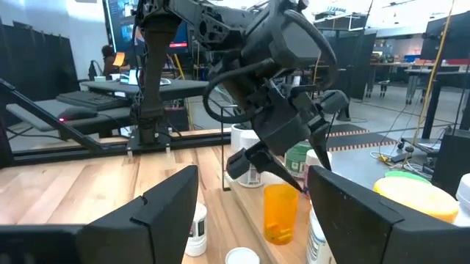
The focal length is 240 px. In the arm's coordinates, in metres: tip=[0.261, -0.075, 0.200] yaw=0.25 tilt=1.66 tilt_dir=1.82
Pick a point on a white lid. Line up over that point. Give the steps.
White lid: at (236, 254)
Spot straight below the gripper: below the image
Error right in the image ≈ -0.005 m
Error up in the image ≈ 0.177 m
Image right, in the arm's axes = (cos(yaw), sin(yaw)) = (cos(0.25), sin(0.25)) = (0.969, 0.247)
Image up, in the arm's axes = (-sin(yaw), cos(yaw)) = (-0.247, 0.969)
Move = error right · image right + error up · image up = -0.005 · (0.969, 0.247) + 0.177 · (-0.247, 0.969) = (-0.049, 0.170) m
New position = tip + move = (0.261, -0.075) + (-0.049, 0.170) = (0.212, 0.095) m
Length of the move = √((-0.049)² + 0.170²) = 0.177 m
Lined up to begin with (within 0.02 m)? 0.177 ≥ 0.02, so no
